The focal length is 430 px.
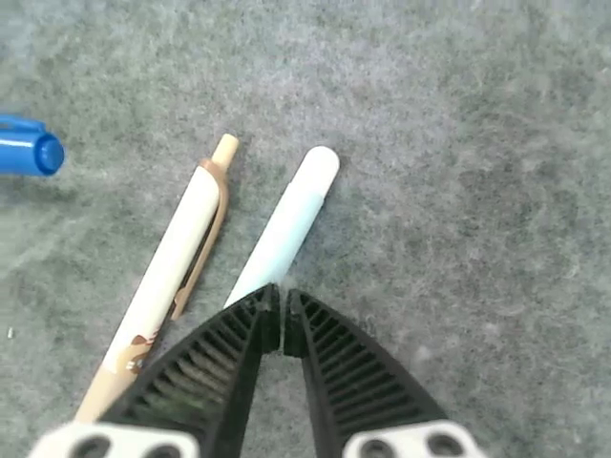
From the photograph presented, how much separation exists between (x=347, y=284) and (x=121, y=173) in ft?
0.266

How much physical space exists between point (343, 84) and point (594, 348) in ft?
0.380

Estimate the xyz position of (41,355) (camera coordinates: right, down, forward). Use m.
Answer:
(-0.084, 0.039, 0.133)

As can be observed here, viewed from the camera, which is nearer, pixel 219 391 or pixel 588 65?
pixel 219 391

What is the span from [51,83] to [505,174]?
15.2cm

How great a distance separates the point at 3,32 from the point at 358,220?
136 mm

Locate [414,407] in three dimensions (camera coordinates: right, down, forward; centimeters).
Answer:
(1.9, 3.4, 8.2)

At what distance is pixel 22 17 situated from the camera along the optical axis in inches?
5.72

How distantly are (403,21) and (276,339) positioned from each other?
0.112 meters

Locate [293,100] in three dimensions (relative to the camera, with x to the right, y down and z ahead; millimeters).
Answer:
(-7, -43, 143)

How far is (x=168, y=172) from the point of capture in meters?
0.140

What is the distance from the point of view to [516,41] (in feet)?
0.477

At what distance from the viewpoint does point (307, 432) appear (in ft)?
0.430

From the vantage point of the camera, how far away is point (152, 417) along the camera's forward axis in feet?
0.254

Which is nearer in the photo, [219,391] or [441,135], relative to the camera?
[219,391]

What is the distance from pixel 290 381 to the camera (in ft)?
0.435

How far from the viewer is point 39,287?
0.136 metres

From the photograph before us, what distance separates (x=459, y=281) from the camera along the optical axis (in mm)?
136

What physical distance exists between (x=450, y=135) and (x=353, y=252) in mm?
50

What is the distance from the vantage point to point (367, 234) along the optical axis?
0.138 metres

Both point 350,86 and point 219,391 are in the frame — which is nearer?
point 219,391
